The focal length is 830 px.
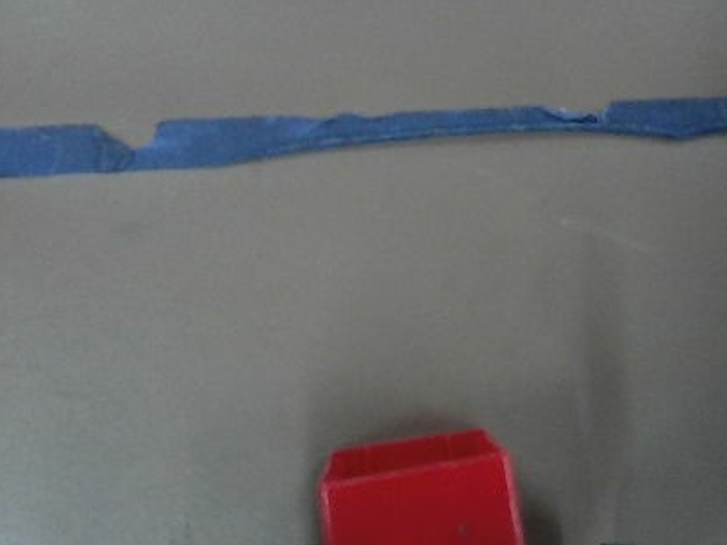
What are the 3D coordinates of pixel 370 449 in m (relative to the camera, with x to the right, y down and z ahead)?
(0.001, 0.034, 0.158)

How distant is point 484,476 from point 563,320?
45 mm

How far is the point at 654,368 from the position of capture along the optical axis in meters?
0.163

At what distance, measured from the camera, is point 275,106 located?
0.554 feet

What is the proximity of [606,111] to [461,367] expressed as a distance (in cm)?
5.9

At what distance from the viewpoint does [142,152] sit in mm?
169

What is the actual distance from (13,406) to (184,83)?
7.3 cm

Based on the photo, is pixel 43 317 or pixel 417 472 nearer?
pixel 417 472

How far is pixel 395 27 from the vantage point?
0.169 metres

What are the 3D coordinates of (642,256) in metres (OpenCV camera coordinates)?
(0.056, -0.003, 0.165)

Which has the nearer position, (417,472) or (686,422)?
(417,472)

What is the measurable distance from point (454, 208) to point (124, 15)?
0.077 meters

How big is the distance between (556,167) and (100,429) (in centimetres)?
10.4

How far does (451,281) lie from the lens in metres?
0.165

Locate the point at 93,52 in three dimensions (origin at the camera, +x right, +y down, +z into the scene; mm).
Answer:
(-54, -44, 171)

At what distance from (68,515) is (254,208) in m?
0.070

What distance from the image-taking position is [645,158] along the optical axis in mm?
166

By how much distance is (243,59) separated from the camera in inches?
6.68

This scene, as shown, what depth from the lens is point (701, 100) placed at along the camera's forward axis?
167 mm

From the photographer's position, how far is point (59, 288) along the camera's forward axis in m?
0.167

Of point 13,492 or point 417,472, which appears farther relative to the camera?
point 13,492
